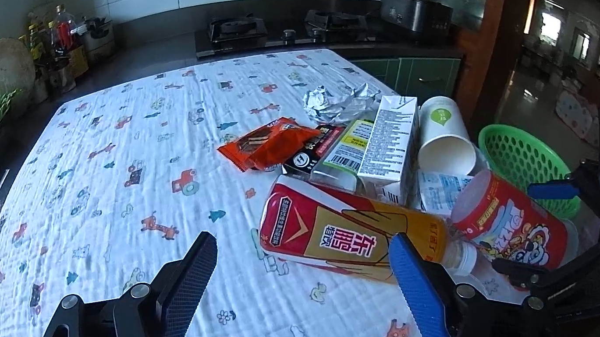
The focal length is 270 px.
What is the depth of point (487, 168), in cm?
30.2
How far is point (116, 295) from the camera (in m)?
0.185
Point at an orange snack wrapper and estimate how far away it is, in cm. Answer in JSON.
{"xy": [268, 145], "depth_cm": 30.1}
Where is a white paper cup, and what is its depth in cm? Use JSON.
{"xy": [445, 149], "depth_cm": 25.1}
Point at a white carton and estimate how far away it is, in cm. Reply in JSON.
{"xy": [385, 169], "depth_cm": 23.4}
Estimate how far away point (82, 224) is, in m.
0.239
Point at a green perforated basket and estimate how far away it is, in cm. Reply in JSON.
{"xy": [516, 156], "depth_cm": 49.3}
